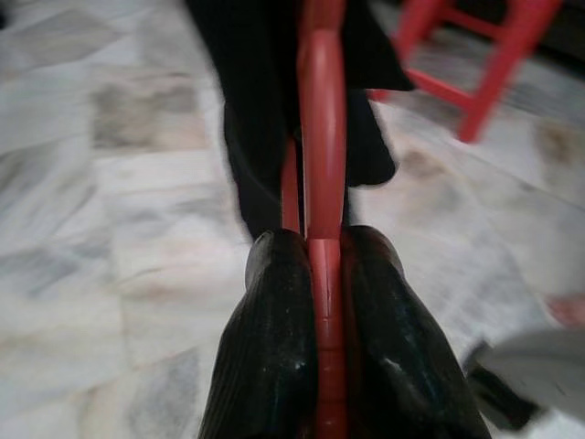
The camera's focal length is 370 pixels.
1. What's the camera's distance to the spot at [141, 285]? Use mm. Reply in plain English.
The camera is separated from the spot at [141, 285] by 819 millimeters.
2. how far away is the spot at [143, 347] from the camera in this shot
Use mm. Reply in plain English.
The spot at [143, 347] sits 769 millimeters from the camera.
3. Of the spot at [490, 319] and the spot at [318, 80], which one is farther from the camera? Reply in plain English.
Comparing the spot at [318, 80] with the spot at [490, 319], the object at greater depth is the spot at [490, 319].
4. Camera-to-spot at [471, 305] range? Use mm. Reply in plain English.
The camera sees the spot at [471, 305] at a depth of 821 millimeters.
